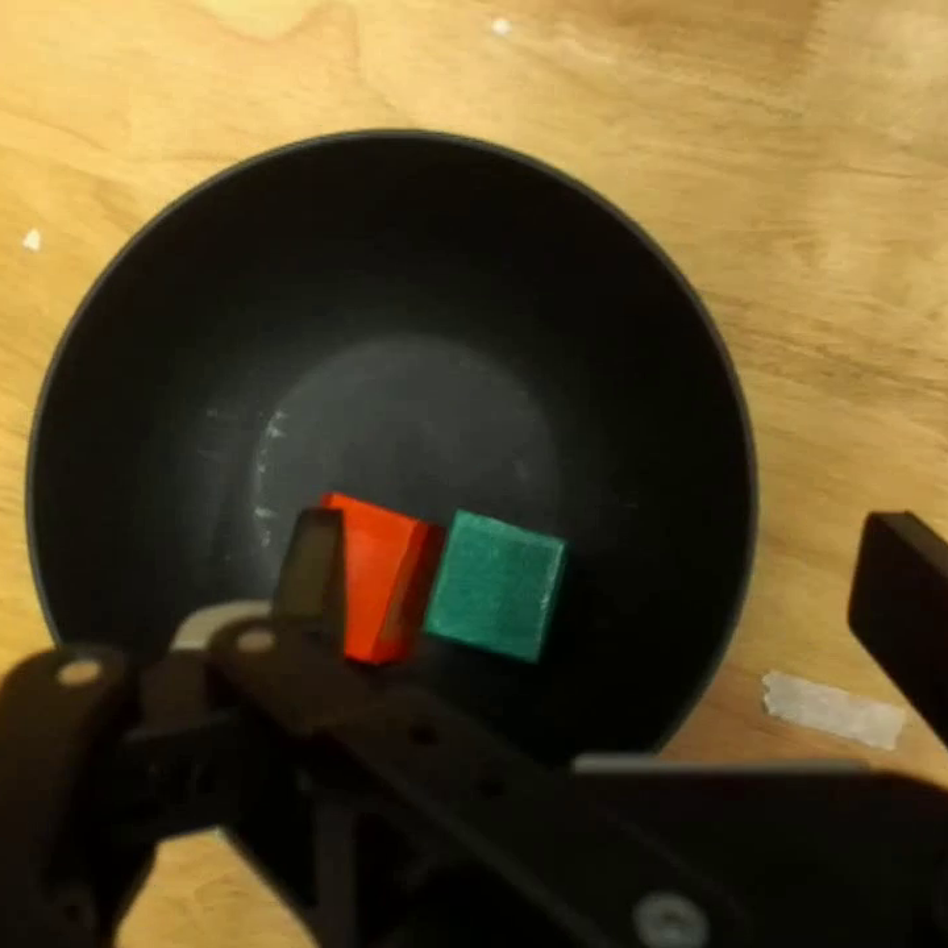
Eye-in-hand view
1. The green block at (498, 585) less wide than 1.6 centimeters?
nope
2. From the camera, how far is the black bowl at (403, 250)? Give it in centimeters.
roughly 26 centimeters
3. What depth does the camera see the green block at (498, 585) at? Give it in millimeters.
roughly 261 millimeters
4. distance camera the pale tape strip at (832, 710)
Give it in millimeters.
roughly 273 millimeters
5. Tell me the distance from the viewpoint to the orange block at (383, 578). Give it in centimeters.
roughly 25 centimeters
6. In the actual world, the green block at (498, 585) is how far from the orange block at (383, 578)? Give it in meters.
roughly 0.03 meters
